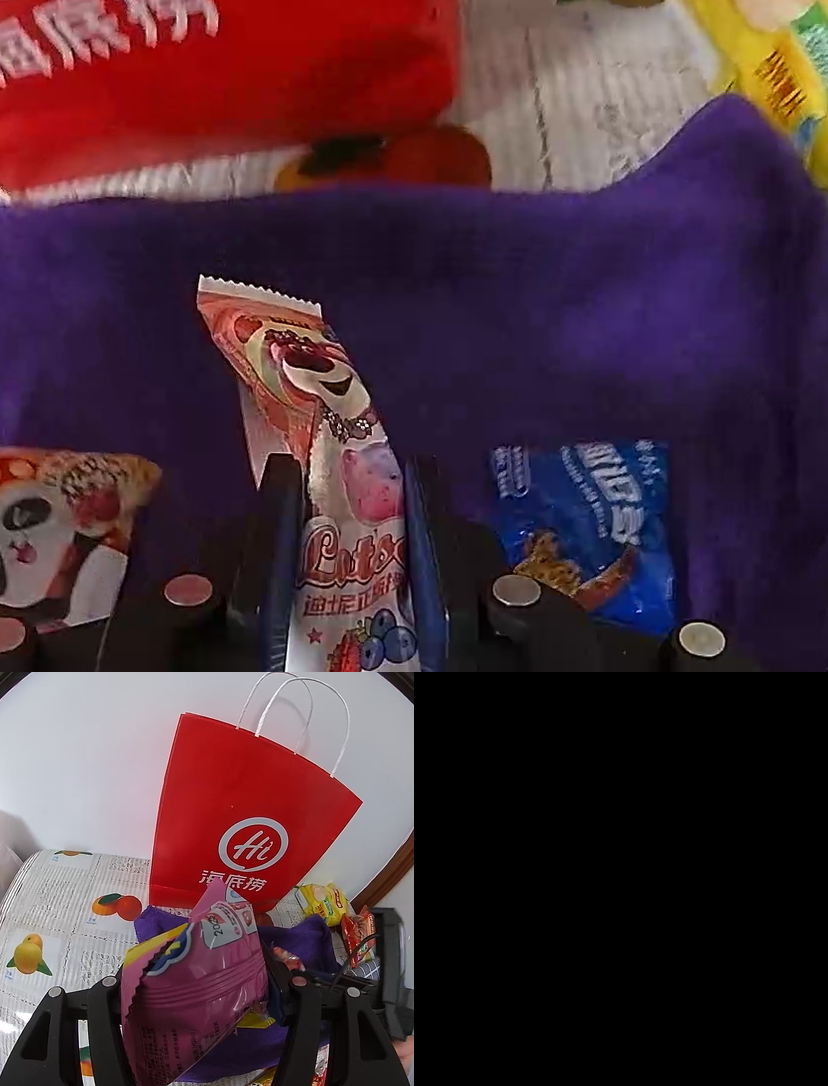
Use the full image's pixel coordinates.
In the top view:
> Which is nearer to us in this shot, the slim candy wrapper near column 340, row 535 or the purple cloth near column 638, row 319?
the slim candy wrapper
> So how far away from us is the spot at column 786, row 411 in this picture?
approximately 15.8 centimeters
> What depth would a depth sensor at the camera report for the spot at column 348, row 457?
approximately 11.3 centimeters
